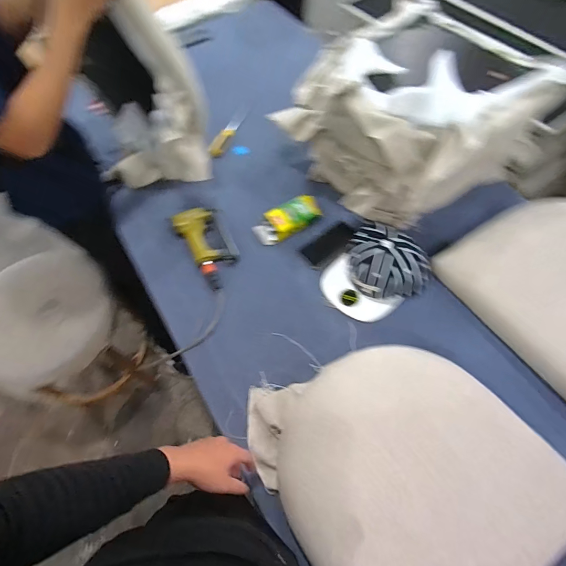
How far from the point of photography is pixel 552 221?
2.679 ft

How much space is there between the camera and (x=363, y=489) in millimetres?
583

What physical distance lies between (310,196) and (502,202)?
53.1 centimetres

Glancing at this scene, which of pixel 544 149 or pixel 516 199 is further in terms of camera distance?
pixel 544 149

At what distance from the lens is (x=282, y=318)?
0.858 m

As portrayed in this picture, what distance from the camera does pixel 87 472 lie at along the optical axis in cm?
40.6

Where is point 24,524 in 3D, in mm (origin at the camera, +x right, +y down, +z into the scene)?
(-261, 245, 349)

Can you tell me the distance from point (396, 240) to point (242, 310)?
39.3 cm

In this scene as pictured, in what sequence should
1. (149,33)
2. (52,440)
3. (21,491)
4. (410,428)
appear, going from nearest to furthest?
(21,491), (410,428), (149,33), (52,440)

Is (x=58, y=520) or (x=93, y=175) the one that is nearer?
(x=58, y=520)

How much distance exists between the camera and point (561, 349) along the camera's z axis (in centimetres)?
73.3

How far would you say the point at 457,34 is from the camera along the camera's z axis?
3.115 ft

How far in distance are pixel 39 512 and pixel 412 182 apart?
81.0cm

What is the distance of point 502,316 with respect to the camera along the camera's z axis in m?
0.826

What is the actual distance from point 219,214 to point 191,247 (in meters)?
0.136

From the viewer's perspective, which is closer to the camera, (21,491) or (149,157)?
(21,491)

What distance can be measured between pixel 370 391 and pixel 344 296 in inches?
10.91

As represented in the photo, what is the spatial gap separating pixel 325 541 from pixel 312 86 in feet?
2.899

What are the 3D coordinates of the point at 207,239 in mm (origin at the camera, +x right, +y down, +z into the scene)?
(-206, -117, 975)

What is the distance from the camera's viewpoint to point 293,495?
0.601m

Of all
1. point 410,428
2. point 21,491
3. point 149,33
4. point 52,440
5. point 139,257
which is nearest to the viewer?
point 21,491

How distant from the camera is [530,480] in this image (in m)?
0.583

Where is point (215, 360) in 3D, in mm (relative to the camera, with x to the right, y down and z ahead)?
(-156, 180, 810)
